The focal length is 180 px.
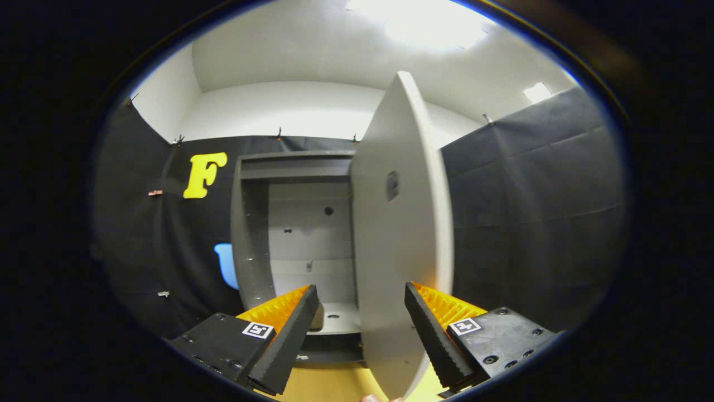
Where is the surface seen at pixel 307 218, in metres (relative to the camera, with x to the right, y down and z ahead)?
(-0.229, 0.049, 0.738)

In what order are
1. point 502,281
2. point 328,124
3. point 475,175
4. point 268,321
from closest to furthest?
point 268,321 → point 502,281 → point 475,175 → point 328,124

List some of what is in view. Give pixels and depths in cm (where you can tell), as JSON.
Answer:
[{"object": "bright ceiling light", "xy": [429, 22]}, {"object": "pale back panel", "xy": [309, 234], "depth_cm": 72.8}, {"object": "grey shoe cabinet", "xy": [251, 234]}, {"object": "yellowish wooden floor", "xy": [334, 384]}, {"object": "bottom shelf", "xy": [340, 318]}]

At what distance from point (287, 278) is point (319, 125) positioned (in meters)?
1.204

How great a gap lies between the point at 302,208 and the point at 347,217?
0.198 meters

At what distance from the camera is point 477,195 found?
3.013 feet

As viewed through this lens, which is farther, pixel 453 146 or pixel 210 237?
pixel 453 146

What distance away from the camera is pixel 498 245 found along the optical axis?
74.0 cm

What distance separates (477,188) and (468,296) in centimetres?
77.7

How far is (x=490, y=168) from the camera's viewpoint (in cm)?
79.3

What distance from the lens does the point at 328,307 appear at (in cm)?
61.4

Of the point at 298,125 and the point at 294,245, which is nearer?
the point at 294,245

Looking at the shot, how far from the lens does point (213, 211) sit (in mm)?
776

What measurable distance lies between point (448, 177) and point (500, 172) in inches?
18.96

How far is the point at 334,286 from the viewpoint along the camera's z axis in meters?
0.704

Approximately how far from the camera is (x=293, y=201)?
28.98 inches

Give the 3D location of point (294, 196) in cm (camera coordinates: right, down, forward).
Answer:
(-28.8, -5.9, 74.1)

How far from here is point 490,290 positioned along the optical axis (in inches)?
28.94
